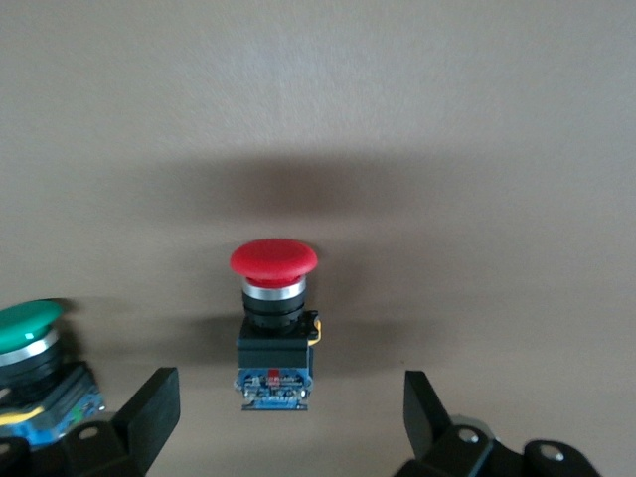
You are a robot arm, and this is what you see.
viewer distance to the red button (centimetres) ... 17.2
